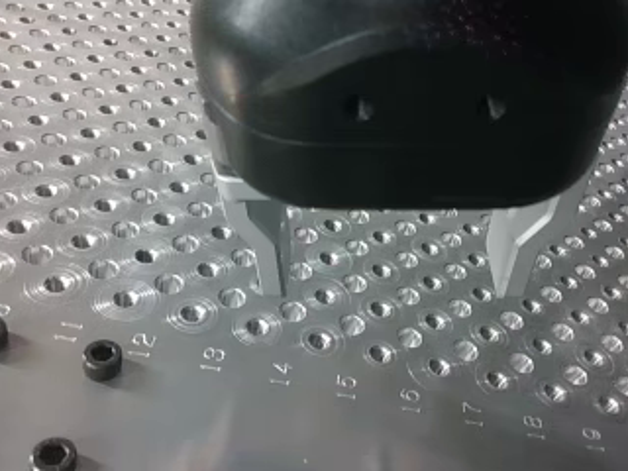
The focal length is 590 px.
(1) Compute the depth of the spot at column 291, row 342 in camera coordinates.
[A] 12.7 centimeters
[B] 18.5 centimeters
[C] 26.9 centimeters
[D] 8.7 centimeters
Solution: [B] 18.5 centimeters
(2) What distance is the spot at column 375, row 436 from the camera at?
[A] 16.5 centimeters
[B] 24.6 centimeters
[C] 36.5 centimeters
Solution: [A] 16.5 centimeters
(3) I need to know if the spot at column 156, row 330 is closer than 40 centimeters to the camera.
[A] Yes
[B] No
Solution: [A] Yes
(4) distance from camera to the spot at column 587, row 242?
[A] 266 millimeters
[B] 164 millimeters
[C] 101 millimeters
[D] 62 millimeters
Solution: [A] 266 millimeters
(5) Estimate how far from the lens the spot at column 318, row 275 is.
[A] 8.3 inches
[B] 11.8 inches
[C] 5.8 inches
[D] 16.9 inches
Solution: [A] 8.3 inches
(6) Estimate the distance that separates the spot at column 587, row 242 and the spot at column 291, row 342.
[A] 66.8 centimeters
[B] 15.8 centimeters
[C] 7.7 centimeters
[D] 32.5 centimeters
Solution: [B] 15.8 centimeters
